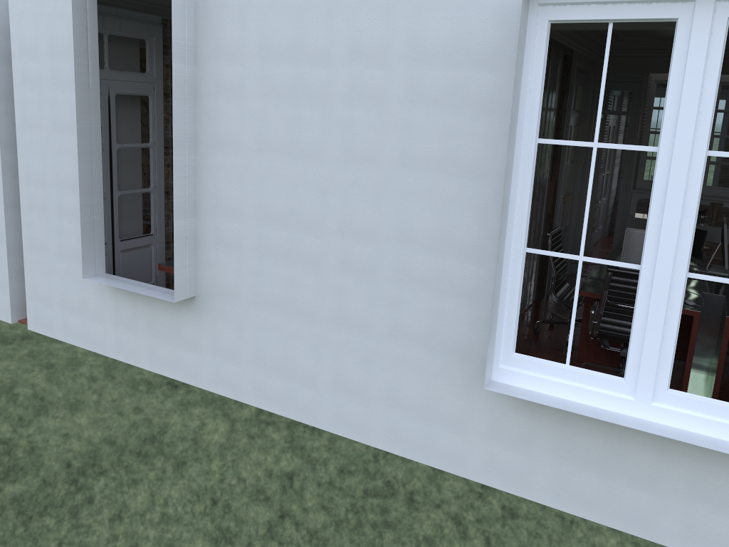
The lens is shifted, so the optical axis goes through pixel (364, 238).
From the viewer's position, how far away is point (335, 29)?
3.63 metres

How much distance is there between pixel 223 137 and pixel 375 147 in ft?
3.72

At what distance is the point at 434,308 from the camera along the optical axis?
3.60 m

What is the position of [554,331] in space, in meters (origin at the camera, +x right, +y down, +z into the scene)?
(1.88, 0.92, 6.22)

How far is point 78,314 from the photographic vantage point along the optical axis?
519cm

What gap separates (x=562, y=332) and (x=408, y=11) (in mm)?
3916

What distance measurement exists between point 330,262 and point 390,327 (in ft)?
1.80

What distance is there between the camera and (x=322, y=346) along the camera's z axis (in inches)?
159

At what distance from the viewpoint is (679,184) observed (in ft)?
9.10

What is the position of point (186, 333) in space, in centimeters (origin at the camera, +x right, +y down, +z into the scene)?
(-130, 70, 461)

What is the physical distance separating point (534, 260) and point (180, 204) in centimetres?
406

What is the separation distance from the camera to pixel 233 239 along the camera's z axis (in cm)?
425

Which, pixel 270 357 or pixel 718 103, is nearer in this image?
pixel 270 357

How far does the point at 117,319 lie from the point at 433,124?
9.99 feet

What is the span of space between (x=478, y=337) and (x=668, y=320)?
3.24 feet

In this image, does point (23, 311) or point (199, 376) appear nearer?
point (199, 376)

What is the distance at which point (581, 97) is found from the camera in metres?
7.89

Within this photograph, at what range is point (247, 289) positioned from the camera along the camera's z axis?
14.0ft

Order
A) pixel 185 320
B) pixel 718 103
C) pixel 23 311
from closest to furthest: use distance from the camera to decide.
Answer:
pixel 185 320 < pixel 23 311 < pixel 718 103

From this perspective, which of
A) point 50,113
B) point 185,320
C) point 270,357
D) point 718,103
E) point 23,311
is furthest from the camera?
point 718,103

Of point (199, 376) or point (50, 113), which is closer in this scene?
point (199, 376)

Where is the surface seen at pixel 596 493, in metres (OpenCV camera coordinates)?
(1.22, 1.34, 3.31)

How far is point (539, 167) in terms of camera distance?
6475mm
